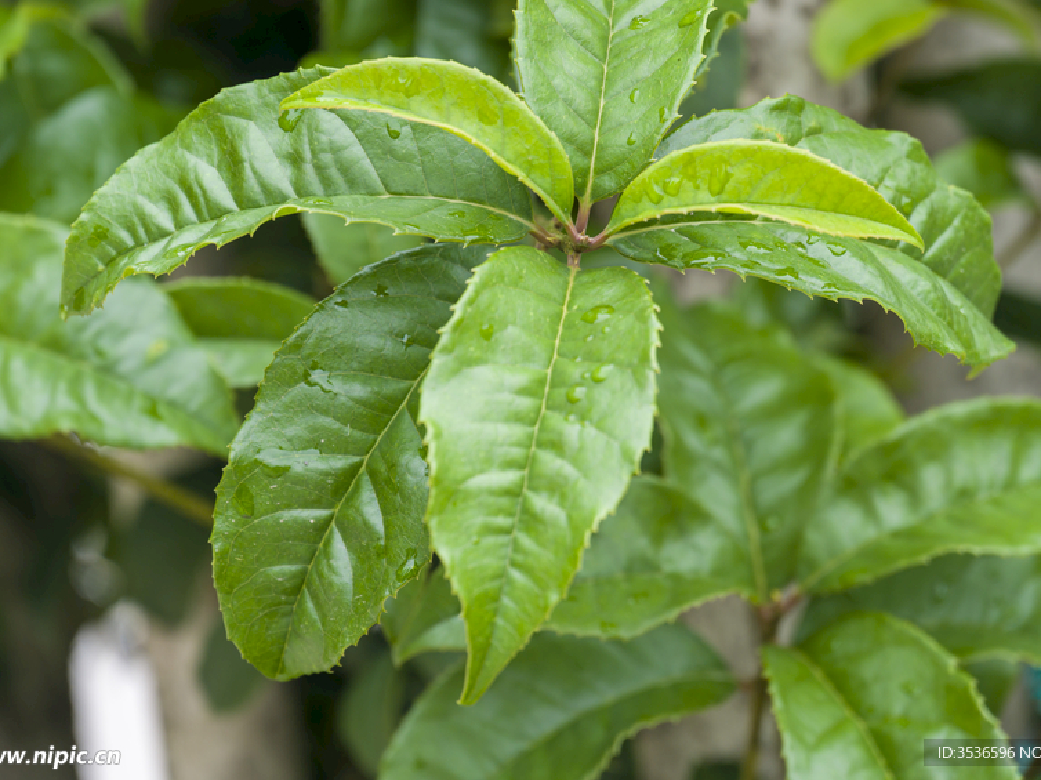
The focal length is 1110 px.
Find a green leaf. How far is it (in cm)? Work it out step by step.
Pixel: (282, 180)
Opposite edges: (82, 213), (519, 184)
Size in the image = √((519 - 82)² + (213 - 184)²) = 438 px
Physical size ≈ 8.5 cm
Distance from the camera = focal length × physical size / size in the image = 1110 × 8.5 / 438 = 21.5 cm
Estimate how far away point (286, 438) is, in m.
0.215
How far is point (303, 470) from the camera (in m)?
0.215
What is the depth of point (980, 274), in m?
0.236
